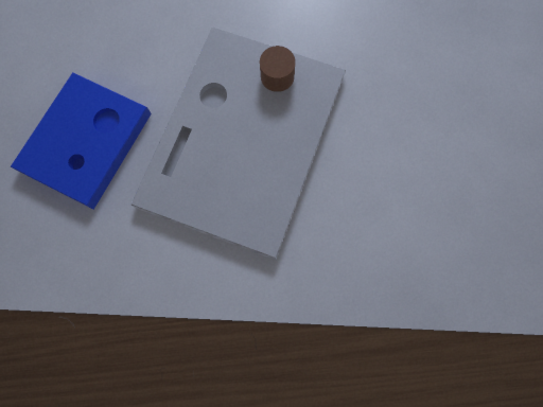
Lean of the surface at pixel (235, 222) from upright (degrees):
90
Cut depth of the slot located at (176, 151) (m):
0.006
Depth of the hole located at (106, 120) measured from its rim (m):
0.004
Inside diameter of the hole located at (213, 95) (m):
0.016
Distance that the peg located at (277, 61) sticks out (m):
0.016
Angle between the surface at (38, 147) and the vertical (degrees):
90
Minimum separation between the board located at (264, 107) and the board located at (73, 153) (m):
0.015
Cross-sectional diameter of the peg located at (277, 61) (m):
0.020
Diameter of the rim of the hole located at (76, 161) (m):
0.009
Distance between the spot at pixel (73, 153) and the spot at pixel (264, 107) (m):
0.112
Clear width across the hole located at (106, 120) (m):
0.015
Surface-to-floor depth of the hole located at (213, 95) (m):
0.006
